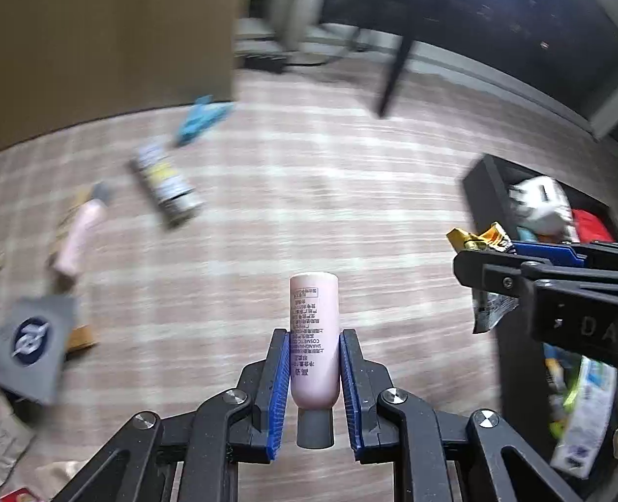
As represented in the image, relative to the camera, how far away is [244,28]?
0.292 metres

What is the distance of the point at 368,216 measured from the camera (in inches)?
8.95

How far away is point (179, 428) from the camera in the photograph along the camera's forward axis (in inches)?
2.54

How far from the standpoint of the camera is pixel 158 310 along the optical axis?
0.554ft

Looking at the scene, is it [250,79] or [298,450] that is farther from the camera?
[250,79]

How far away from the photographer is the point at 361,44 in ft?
1.092

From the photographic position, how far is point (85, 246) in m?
0.167

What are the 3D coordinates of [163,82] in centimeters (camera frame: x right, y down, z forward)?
(-12.9, -14.9, 21.4)

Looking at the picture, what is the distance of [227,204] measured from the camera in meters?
0.208

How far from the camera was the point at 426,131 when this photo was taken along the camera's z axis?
0.953 ft

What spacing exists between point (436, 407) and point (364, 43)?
16.52 inches

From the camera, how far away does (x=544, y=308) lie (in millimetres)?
66

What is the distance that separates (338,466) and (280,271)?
0.132 m

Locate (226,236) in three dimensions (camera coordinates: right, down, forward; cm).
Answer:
(-5.5, -1.0, 19.8)

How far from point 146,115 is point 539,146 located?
54.1 cm

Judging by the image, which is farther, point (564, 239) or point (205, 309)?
point (564, 239)

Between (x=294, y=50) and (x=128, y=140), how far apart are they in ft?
0.737

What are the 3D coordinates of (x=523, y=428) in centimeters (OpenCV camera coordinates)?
(16.1, 13.3, 15.5)

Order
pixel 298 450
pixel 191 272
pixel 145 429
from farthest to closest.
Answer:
pixel 191 272
pixel 298 450
pixel 145 429

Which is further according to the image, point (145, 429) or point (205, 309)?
point (205, 309)

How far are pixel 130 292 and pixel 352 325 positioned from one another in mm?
147

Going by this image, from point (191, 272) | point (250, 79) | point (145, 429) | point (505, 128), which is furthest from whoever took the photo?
point (505, 128)

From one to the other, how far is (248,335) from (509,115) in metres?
0.493
